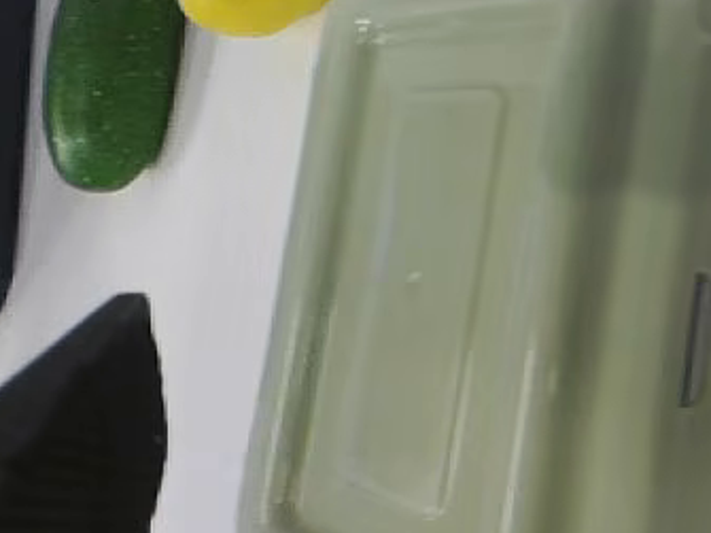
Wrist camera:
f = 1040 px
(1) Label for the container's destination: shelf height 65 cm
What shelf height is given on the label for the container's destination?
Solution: The shelf height given on the label is 65 cm.
(2) Is the distance from the camera to the spot at (126, 385) smaller than the distance from the camera to the lunch box located at (521, 204)? (yes/no)
Solution: yes
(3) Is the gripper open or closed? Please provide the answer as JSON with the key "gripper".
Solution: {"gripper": "open"}
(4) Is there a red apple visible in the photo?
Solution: No, there is no red apple visible in the photo.
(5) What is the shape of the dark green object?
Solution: The dark green object is elongated with a rounded end.
